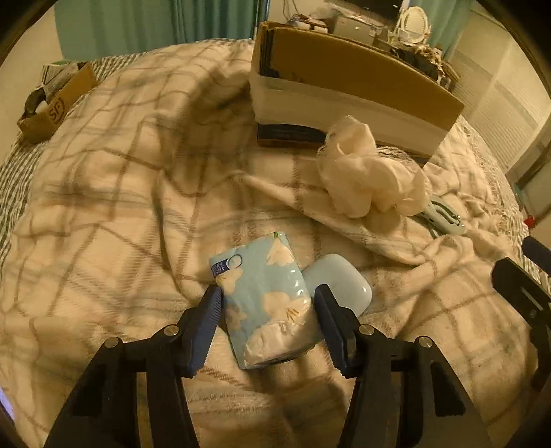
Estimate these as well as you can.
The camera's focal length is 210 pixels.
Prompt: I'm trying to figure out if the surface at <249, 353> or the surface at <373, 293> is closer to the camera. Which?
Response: surface at <249, 353>

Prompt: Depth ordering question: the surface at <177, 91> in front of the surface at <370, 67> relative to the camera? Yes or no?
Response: No

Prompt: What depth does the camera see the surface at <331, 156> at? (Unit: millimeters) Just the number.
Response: 142

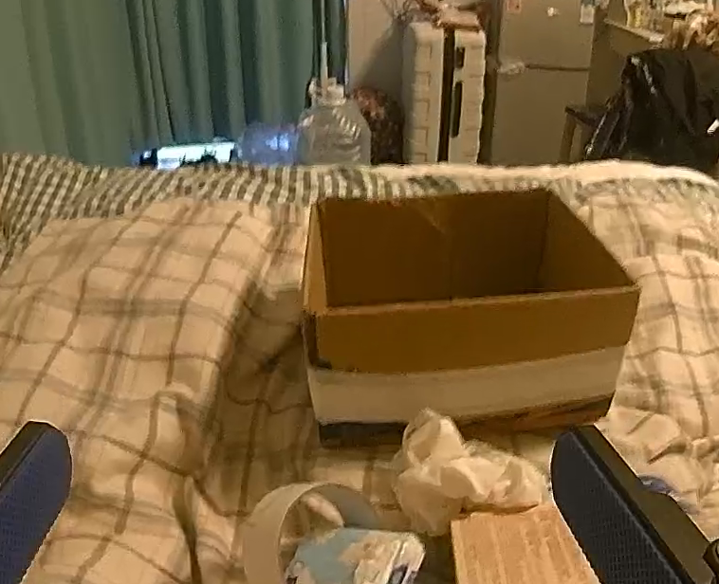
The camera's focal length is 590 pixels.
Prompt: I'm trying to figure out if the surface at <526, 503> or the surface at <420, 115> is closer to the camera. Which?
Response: surface at <526, 503>

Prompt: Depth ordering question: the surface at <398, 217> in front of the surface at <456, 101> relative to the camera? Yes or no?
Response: Yes

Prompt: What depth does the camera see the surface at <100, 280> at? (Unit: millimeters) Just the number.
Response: 478

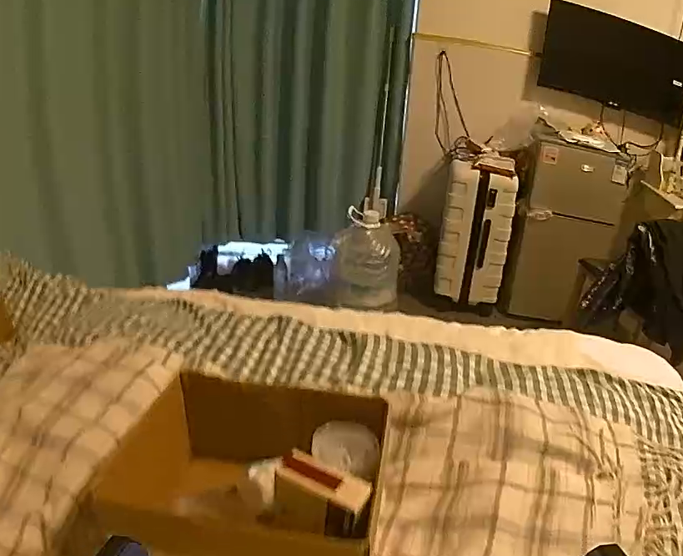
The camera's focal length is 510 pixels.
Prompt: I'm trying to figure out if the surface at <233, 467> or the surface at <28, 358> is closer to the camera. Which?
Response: surface at <233, 467>

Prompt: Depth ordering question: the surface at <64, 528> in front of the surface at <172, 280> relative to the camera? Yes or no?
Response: Yes

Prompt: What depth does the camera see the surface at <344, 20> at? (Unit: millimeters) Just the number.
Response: 2208

